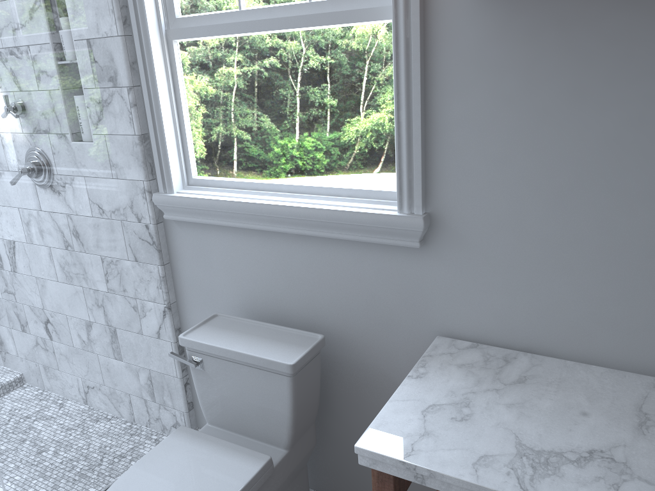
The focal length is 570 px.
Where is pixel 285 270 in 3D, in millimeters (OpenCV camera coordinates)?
(-139, 82, 1879)

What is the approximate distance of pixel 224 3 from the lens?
1330cm

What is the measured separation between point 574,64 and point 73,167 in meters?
4.12

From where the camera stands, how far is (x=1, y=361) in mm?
4262

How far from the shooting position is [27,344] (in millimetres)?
4219

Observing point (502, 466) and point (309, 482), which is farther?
point (309, 482)

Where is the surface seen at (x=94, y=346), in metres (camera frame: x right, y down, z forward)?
(-1.75, 0.76, 4.26)

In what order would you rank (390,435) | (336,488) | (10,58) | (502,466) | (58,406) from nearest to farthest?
(502,466), (390,435), (336,488), (58,406), (10,58)

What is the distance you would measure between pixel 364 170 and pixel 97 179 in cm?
959

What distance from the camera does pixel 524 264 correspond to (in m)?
1.47

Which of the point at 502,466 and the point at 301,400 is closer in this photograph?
the point at 502,466

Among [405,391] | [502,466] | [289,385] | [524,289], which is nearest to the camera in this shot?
[502,466]

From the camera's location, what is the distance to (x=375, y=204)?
5.42 feet

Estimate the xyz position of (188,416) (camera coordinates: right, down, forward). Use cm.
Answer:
(-57, 71, 234)

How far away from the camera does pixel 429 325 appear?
1673 millimetres

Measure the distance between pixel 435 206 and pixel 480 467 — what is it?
27.1 inches

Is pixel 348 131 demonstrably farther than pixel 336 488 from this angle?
Yes

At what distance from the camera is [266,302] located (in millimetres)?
1968

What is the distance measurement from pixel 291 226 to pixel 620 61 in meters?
0.99

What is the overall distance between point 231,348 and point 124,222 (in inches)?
123

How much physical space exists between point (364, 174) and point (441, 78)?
4.49 ft

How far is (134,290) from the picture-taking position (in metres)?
4.43

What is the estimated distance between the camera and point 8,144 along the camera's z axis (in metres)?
4.41
